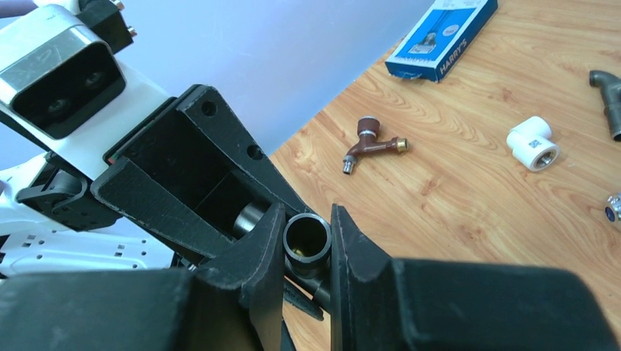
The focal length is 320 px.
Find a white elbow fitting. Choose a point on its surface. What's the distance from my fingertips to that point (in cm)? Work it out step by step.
Where the fingertips would meet: pixel (294, 211), depth ≈ 14.9 cm
White elbow fitting: pixel (535, 151), depth ≈ 35.7 cm
Forward = object depth − fingertip depth = 35.7 − 14.9 = 20.8 cm
Right of the fingertips ≈ 26.8 cm
Down from the fingertips ≈ -4.3 cm
Straight-line distance = √(forward² + right² + down²) = √(20.8² + 26.8² + (-4.3)²) = 34.2 cm
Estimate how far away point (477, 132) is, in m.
0.453
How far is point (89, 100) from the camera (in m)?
0.136
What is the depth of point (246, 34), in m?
0.597
